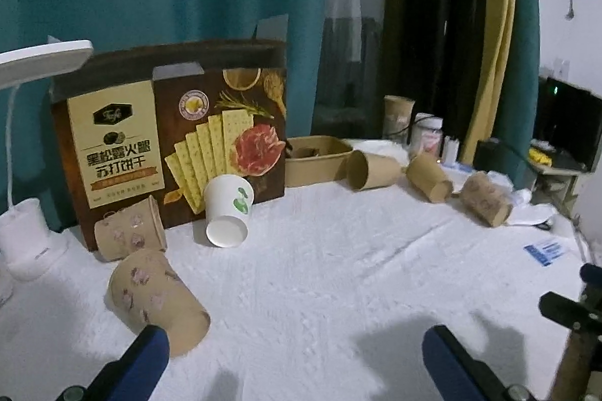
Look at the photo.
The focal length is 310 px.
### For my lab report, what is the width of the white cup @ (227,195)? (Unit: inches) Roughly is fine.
That'd be about 2 inches.

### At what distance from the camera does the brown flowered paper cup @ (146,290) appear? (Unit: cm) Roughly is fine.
About 24 centimeters from the camera.

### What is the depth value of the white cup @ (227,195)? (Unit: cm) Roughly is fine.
The camera is 40 centimeters from the white cup @ (227,195).

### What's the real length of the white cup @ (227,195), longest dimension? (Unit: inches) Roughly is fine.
around 4 inches

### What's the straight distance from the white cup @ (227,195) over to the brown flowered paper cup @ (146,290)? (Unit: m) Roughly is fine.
That's roughly 0.19 meters.

